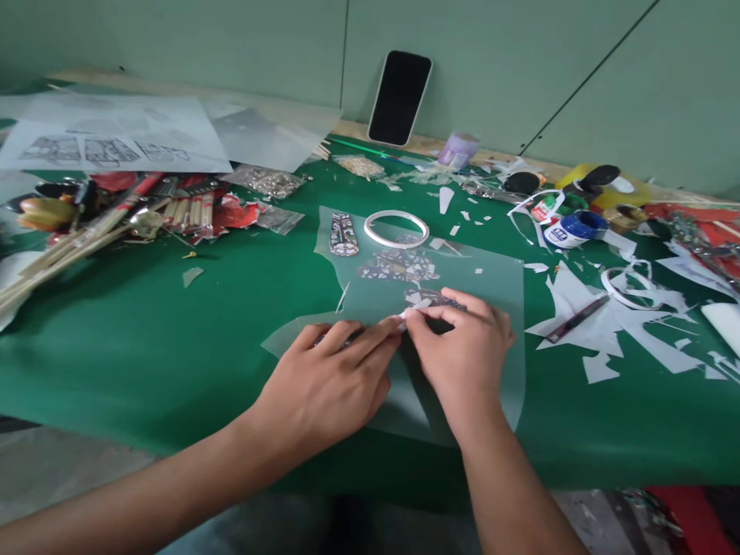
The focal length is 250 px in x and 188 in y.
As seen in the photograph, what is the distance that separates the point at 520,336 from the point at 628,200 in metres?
0.42

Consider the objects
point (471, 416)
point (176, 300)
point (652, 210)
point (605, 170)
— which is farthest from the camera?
point (652, 210)

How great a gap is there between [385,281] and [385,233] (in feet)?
0.30

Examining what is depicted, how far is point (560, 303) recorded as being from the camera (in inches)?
12.49

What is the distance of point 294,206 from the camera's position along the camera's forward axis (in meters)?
0.34

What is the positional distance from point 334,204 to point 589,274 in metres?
0.39

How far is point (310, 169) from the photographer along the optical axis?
39.0 cm

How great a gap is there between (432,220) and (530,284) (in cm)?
17.5

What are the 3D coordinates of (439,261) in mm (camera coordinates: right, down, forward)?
(89, -28, 323)

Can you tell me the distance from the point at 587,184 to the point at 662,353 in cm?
34.2

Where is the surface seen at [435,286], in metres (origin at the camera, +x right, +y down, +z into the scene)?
(0.078, 0.015, 0.296)

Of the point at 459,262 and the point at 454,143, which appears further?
the point at 454,143

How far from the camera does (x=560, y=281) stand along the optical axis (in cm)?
34.2

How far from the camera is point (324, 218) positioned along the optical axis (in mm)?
333

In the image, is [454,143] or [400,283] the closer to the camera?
[400,283]

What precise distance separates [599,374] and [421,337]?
213 millimetres

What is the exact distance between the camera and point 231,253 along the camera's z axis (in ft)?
0.90

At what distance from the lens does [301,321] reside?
24.2cm

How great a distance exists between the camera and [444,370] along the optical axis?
0.633 ft

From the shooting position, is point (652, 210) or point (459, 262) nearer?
point (459, 262)

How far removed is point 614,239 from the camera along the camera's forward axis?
1.298 feet

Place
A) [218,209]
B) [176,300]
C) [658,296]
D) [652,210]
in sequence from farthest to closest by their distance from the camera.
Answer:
[652,210]
[658,296]
[218,209]
[176,300]

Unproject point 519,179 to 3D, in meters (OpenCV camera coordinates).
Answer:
(0.263, -0.229, 0.450)
